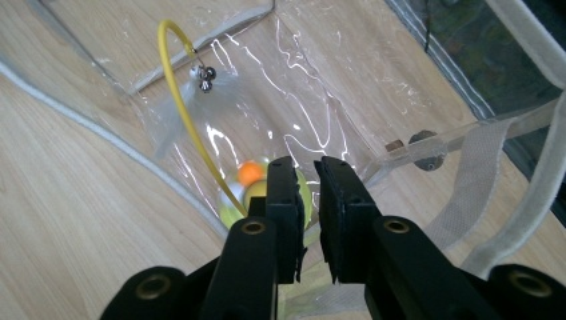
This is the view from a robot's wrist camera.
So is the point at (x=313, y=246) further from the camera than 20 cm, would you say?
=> yes
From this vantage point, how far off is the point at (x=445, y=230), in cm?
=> I'd estimate 17.1 cm.
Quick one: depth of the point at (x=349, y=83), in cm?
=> I'd estimate 34.8 cm.
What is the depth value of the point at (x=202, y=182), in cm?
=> About 30.7 cm from the camera.
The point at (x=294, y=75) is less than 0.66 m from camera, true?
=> yes
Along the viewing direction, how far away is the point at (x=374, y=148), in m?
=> Roughly 0.339 m.
